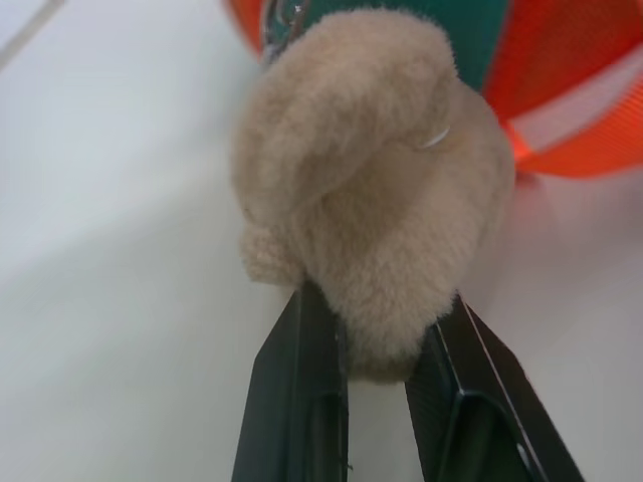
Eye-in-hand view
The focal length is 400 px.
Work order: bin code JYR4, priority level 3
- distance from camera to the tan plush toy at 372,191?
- 6.8 centimeters.
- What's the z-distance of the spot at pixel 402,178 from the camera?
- 6.9 centimeters.
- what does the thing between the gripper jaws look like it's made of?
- soft, fuzzy plush fabric
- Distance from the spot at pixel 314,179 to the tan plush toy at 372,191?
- 1.1 centimeters.
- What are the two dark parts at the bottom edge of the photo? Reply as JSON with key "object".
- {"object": "gripper fingers"}
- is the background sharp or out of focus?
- The background is out of focus, with the orange and teal areas at the top looking blurry.
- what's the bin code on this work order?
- The bin code is JYR4.
